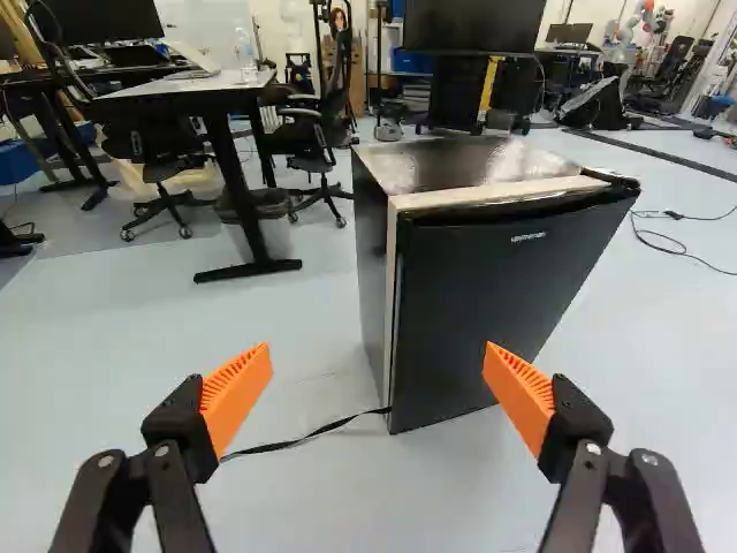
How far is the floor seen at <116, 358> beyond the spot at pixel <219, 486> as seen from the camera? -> Along the optical axis, the floor seen at <116, 358> is offset behind the spot at pixel <219, 486> by 32.1 centimeters.
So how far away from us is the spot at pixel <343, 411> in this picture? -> In camera coordinates, the spot at pixel <343, 411> has a depth of 96.9 centimeters.
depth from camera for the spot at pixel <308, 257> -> The camera is separated from the spot at pixel <308, 257> by 169.9 centimeters.
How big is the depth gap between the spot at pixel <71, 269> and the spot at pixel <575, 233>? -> In this image, the spot at pixel <71, 269> is behind the spot at pixel <575, 233> by roughly 106.7 centimeters.
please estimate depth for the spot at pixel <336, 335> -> Measured from the camera, the spot at pixel <336, 335> is 122.9 centimeters away.
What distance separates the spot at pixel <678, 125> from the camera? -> The spot at pixel <678, 125> appears at a camera distance of 480.5 centimeters.
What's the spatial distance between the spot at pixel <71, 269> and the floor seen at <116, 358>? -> Between the spot at pixel <71, 269> and the floor seen at <116, 358>, the distance is 96.6 centimeters.
